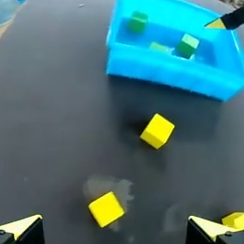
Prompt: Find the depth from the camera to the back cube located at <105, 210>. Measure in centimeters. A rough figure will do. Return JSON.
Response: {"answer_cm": 22}

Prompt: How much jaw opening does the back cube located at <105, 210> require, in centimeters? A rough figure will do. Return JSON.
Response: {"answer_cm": 3}

